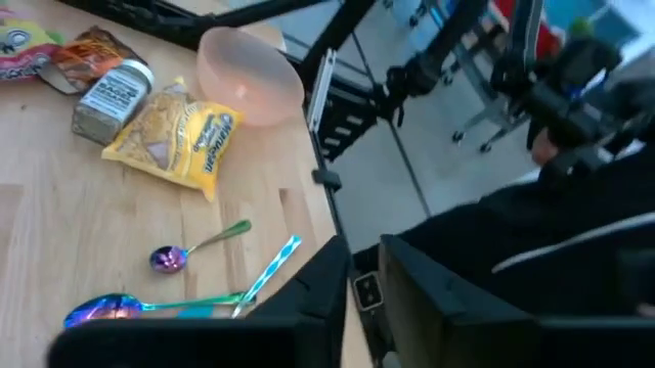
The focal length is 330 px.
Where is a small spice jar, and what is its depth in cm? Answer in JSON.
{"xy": [111, 97], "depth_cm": 35.8}
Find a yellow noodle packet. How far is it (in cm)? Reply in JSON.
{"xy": [174, 138], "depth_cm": 37.7}
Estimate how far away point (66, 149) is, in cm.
34.3
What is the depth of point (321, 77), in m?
0.612
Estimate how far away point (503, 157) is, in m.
4.121
